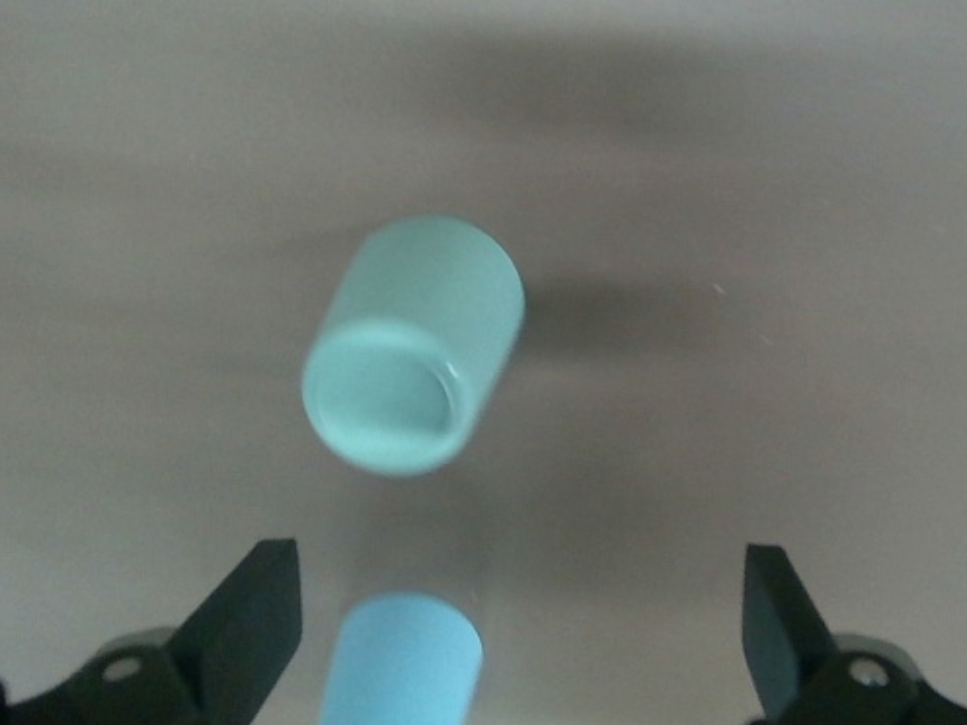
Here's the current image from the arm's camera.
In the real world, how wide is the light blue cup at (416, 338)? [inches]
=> 2.4 in.
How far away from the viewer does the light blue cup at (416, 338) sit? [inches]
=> 9.3 in.
